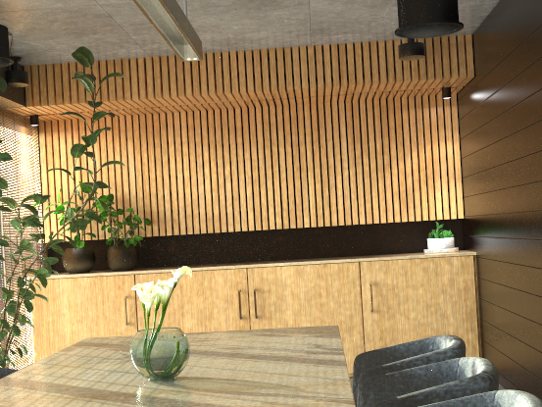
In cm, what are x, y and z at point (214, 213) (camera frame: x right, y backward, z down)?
(-66, -1008, 11)

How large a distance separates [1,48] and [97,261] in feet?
13.4

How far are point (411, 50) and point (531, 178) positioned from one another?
2140mm

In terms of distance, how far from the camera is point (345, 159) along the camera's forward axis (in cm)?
1001

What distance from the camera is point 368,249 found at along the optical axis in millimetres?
10173

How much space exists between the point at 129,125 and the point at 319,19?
320 cm

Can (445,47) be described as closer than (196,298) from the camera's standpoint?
Yes

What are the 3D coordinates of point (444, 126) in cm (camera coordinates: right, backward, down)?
(202, -1017, -90)

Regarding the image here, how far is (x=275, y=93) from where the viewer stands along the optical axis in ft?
30.1

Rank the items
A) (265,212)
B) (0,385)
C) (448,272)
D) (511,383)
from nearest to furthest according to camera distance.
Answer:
(0,385) → (511,383) → (448,272) → (265,212)

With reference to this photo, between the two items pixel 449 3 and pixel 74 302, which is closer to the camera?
pixel 449 3

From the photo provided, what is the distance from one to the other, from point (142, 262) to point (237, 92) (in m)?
2.57

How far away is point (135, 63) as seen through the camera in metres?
9.03

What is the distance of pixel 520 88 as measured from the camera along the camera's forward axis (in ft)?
22.8

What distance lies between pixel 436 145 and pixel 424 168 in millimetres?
290

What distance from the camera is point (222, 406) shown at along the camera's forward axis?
348 cm

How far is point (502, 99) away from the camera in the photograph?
25.1 feet

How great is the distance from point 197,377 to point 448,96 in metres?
6.00

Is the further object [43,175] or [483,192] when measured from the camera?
[43,175]

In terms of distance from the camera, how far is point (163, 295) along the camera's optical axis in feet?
13.8

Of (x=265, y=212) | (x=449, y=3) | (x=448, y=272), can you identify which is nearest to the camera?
(x=449, y=3)

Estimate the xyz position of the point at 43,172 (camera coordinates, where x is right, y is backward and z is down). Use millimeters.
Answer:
(-2670, -10205, -368)

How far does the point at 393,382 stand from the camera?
14.6 feet
